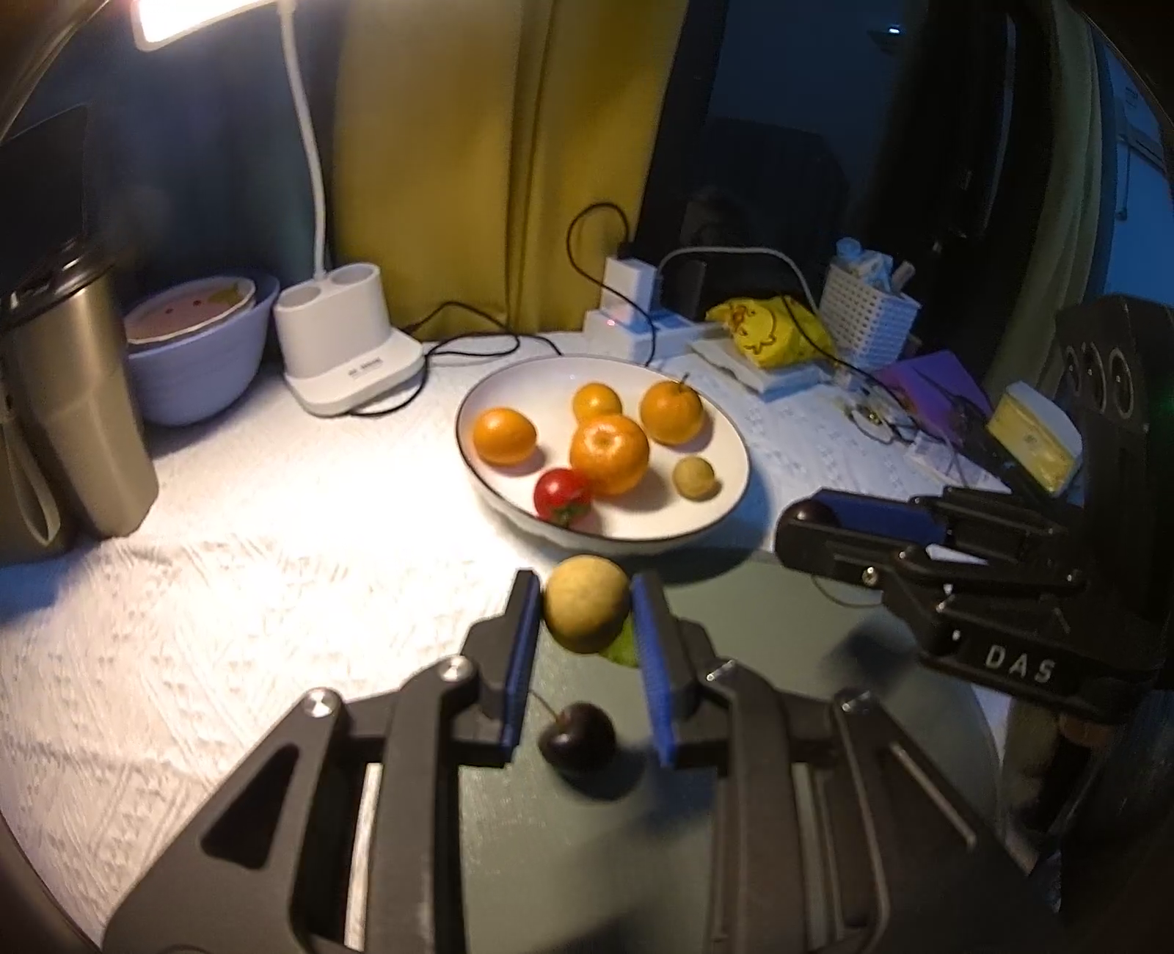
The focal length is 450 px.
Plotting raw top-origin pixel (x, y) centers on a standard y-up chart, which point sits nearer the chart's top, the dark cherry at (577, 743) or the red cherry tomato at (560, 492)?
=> the dark cherry
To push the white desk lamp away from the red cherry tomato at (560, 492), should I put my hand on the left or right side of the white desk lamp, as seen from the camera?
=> right
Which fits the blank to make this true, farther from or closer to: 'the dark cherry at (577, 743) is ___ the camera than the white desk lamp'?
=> closer to
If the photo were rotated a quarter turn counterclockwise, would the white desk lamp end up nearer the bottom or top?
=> bottom
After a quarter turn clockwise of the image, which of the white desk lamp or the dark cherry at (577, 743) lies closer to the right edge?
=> the white desk lamp
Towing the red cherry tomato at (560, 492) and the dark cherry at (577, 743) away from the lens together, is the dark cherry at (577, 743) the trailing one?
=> yes
